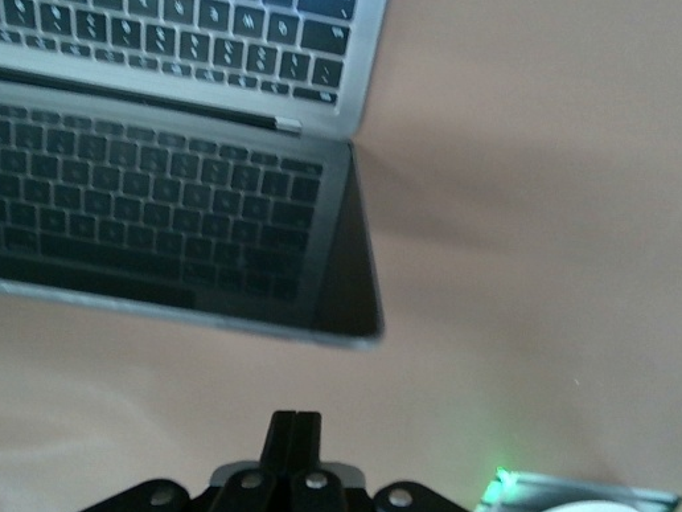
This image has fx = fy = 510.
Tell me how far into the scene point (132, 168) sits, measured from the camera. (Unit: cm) 24
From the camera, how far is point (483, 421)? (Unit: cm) 45
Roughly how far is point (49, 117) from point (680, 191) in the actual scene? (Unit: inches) 16
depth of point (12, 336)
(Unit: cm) 40
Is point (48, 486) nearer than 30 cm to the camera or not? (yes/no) No
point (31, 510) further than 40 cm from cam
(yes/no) Yes
